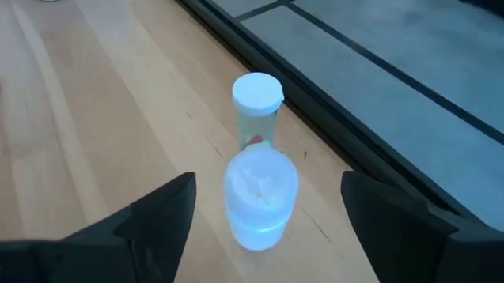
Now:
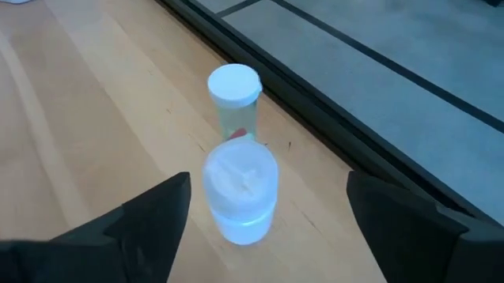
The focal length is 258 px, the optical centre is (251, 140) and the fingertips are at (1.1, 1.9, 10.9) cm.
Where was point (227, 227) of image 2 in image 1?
[242, 232]
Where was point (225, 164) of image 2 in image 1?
[245, 171]
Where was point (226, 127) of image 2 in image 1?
[244, 134]
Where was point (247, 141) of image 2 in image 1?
[268, 150]
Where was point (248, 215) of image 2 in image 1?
[265, 222]
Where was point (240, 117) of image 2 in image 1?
[260, 125]
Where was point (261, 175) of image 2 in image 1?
[280, 184]
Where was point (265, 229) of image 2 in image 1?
[277, 237]
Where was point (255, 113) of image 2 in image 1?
[275, 122]
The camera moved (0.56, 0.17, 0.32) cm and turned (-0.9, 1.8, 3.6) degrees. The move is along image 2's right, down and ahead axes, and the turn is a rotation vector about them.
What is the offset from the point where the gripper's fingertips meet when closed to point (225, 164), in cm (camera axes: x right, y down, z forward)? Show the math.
Match in image 1: (245, 171)
Lens distortion: small
Without the rotation = (245, 171) rotated by (0.9, -1.8, -3.6) degrees = (239, 168)
Disparity in x = 239 - 225 = 14 px
Pixels from centre = 239 - 251 = -12 px
Depth = (focal length · move right - pixels from centre · move ahead) / disparity = (258 · 0.56 - (-12) · 0.32) / 14 = (144.48 - (-3.84)) / 14 = 148.32 / 14 = 10.6 cm
Right of the camera = (x - centre x) · depth / focal length = (225 - 251) · 10.6 / 258 = -1.1 cm
Down from the camera = (y - centre y) · depth / focal length = (164 - 140) · 10.6 / 258 = 1.0 cm
From the fingertips = (right, down, depth) - fingertips = (-1.1, 1.0, 10.6) - (1.1, 1.9, 10.9) = (-2.2, -0.9, -0.3) cm
Between the fingers? maybe
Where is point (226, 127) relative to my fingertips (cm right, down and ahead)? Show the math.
Match in image 1: (244, 134)
Lens distortion: small
Without the rotation = (244, 134) rotated by (0.9, -1.8, -3.6) degrees = (235, 131)
Disparity in x = 235 - 226 = 9 px, too small to triangulate
Estimated depth ≈ 15.2 cm
Right of the camera = (x - centre x) · depth / focal length = (226 - 251) · 15.2 / 258 = -1.5 cm
Down from the camera = (y - centre y) · depth / focal length = (127 - 140) · 15.2 / 258 = -0.8 cm
From the fingertips = (right, down, depth) - fingertips = (-1.5, -0.8, 15.2) - (1.1, 1.9, 10.9) = (-2.6, -2.7, 4.3) cm
Between the fingers? no
